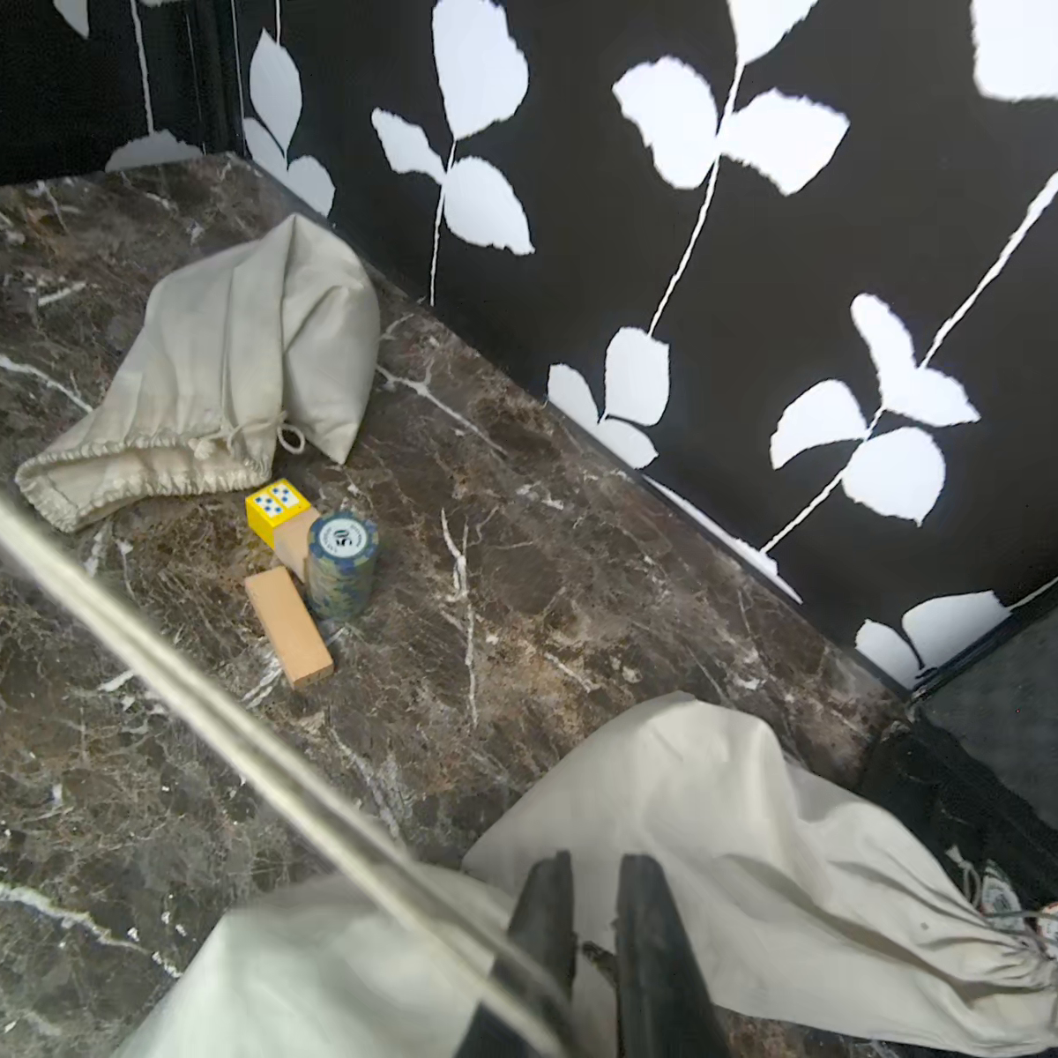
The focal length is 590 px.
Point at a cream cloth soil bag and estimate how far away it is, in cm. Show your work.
Pixel: (249, 358)
Edges: (151, 293), (243, 488)
Size in the image = sqrt((243 - 151)^2 + (488 - 293)^2) = 216 px
Real size ≈ 14.9 cm
Depth = focal length * real size / size in the image = 590 * 14.9 / 216 = 40.7 cm
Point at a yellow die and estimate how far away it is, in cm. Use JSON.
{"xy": [272, 504], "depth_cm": 39.4}
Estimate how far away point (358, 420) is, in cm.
45.7
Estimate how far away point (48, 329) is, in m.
0.436
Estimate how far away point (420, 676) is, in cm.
39.6
